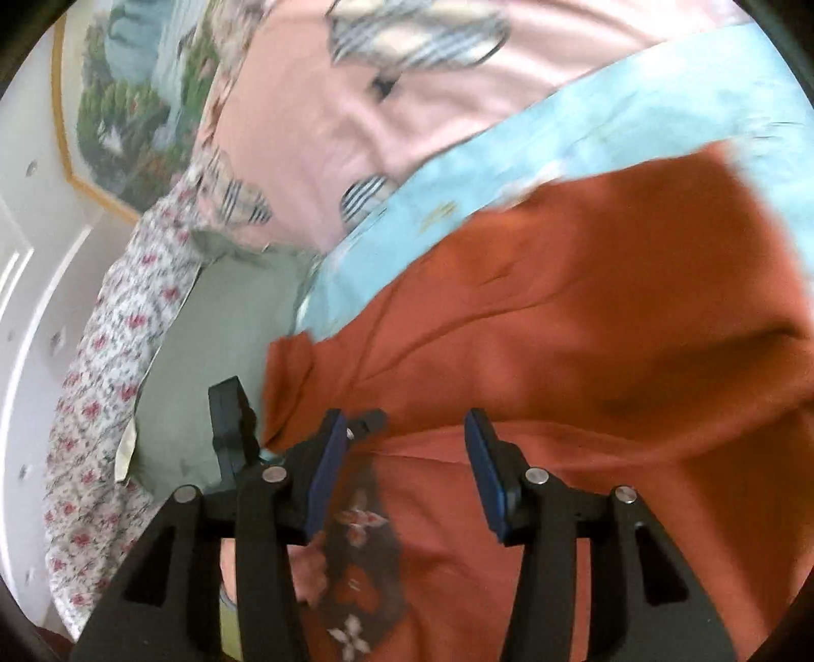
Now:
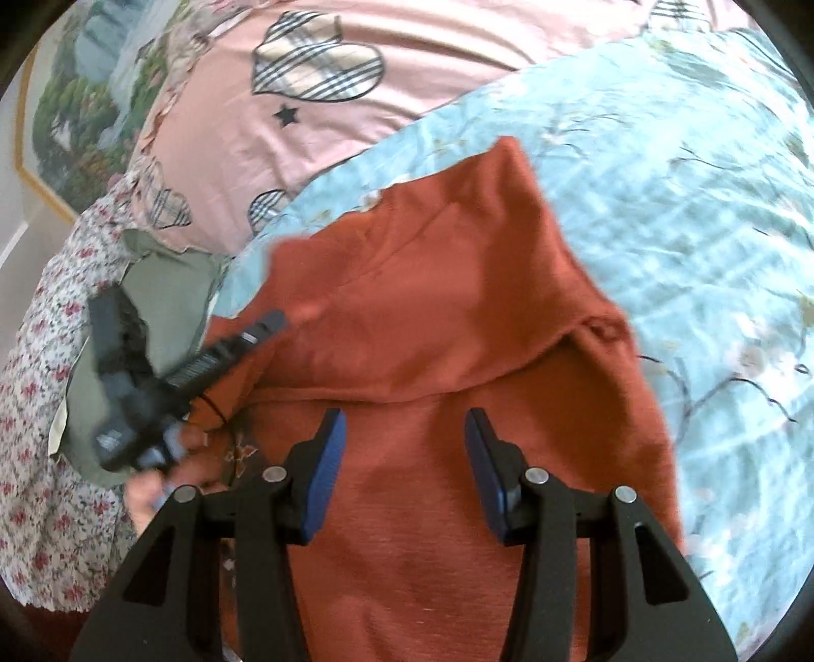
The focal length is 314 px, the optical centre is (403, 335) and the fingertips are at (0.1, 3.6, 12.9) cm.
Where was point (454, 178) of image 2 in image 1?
[640, 184]
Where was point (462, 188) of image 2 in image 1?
[656, 201]
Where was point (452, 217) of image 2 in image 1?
[641, 236]
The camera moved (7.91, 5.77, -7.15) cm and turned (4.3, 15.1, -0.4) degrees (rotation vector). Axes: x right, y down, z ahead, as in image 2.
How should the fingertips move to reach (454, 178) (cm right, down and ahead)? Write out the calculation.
Same point in image 1: (640, 184)
Lens distortion: too large to triangulate
Estimated depth: about 28.7 cm
Right of the camera: about 5.1 cm
Down from the camera: about -15.9 cm
Offset = (right, down, depth) - fingertips = (5.1, -15.9, 28.7) - (0.1, 3.6, 12.9) = (5.0, -19.5, 15.8) cm
Between the fingers? no
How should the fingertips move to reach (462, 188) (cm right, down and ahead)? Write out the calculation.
Same point in image 1: (656, 201)
Lens distortion: too large to triangulate
Estimated depth: about 27.2 cm
Right of the camera: about 5.6 cm
Down from the camera: about -13.9 cm
Offset = (right, down, depth) - fingertips = (5.6, -13.9, 27.2) - (0.1, 3.6, 12.9) = (5.5, -17.5, 14.3) cm
Between the fingers? no
